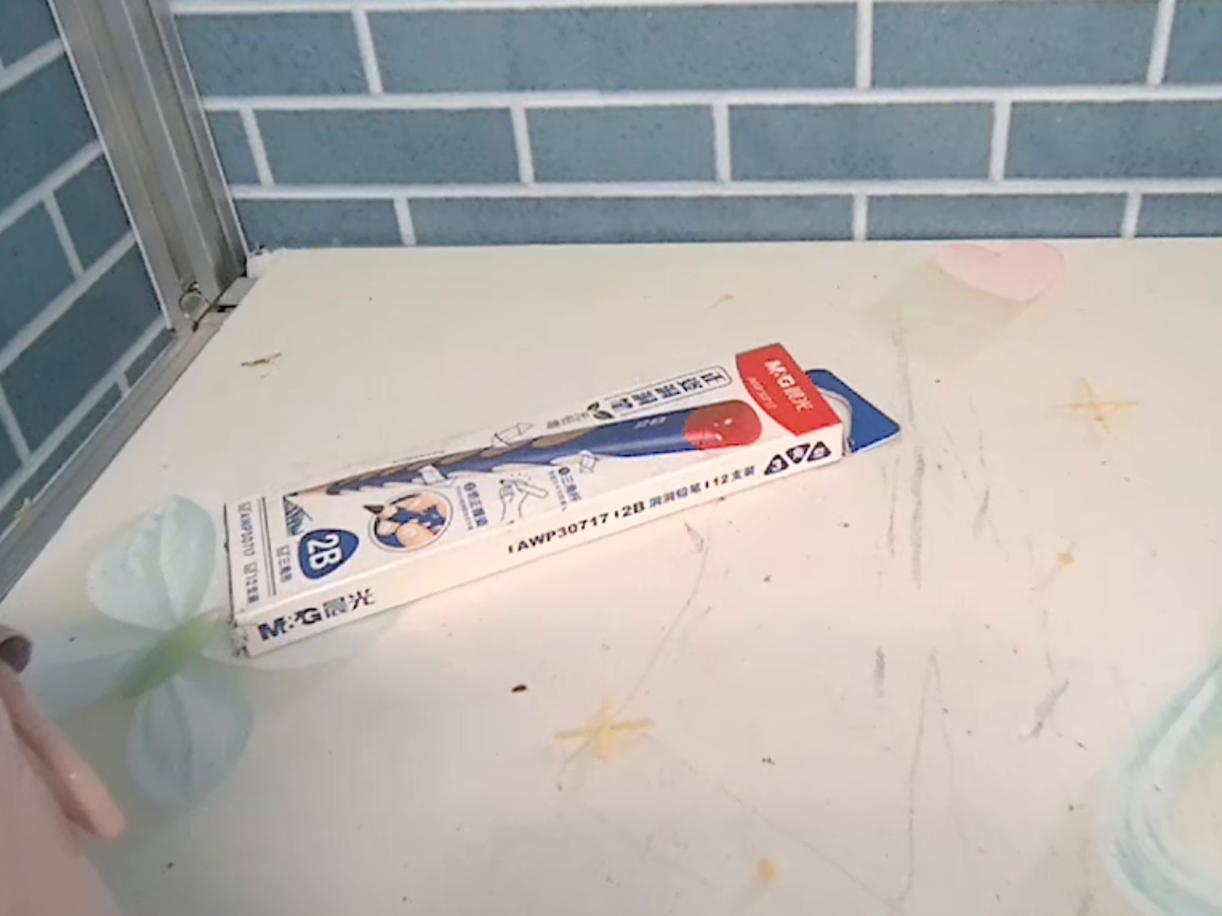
Can you tell how far the pencil box is from the camera in cm?
=> approx. 30.4 centimeters
Okay, and how long is the pencil box in cm?
=> approx. 19.5 centimeters
